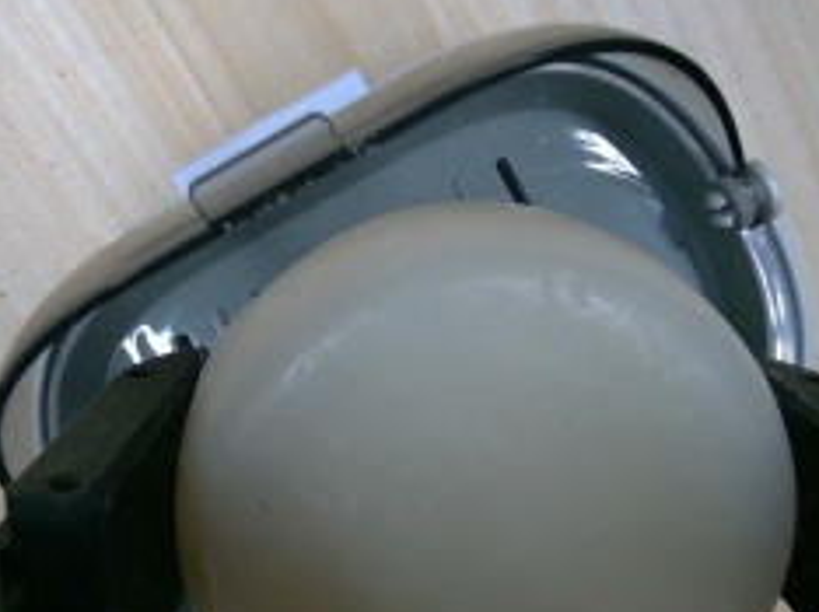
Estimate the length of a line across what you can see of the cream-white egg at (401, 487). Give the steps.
Real size ≈ 6.3 cm
Endpoints: (180, 487), (792, 487)
Size in pixels = 792 - 180 = 612 px
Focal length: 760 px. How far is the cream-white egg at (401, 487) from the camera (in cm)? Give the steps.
Depth = focal length × real size / size in pixels = 760 × 6.3 / 612 = 7.8 cm
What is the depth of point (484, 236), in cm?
7.2
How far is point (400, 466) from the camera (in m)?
0.072
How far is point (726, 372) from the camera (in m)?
0.074
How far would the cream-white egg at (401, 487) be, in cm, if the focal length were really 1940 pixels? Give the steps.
Depth = focal length × real size / size in pixels = 1940 × 6.3 / 612 = 20.0 cm
